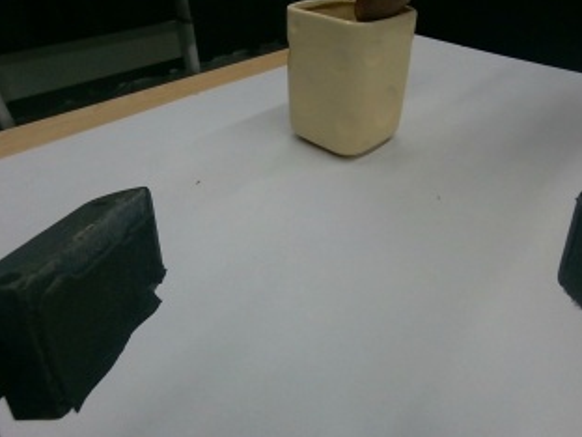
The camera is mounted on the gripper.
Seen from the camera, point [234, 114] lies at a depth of 42.0 centimeters.
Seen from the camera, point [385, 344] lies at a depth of 20.5 centimeters.
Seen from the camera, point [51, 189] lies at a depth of 31.9 centimeters.
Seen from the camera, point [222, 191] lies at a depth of 31.4 centimeters.
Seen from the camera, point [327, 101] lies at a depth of 32.2 centimeters.
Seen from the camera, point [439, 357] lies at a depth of 19.8 centimeters.
